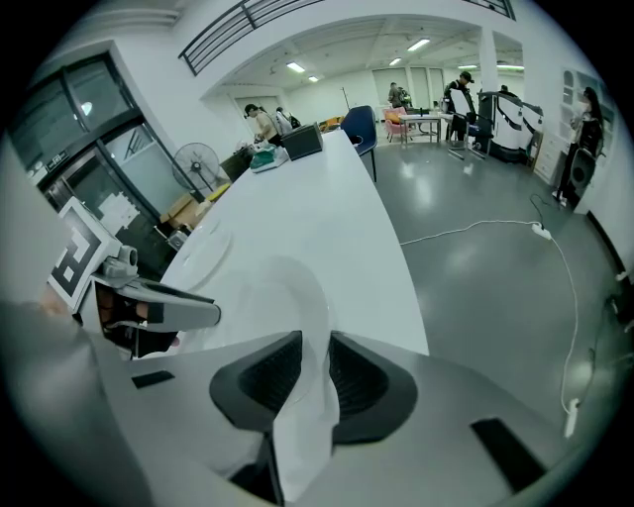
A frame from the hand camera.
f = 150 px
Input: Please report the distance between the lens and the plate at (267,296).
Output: Around 14.3 cm.
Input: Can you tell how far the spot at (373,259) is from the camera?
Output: Somewhere near 14.5 cm.
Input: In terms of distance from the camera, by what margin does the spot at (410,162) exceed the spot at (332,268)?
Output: Estimated 155.1 cm.
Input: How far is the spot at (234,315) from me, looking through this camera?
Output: I'd say 14.6 cm.
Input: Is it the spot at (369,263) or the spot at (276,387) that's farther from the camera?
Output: The spot at (369,263).
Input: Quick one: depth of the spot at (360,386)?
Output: Looks like 6.4 cm.
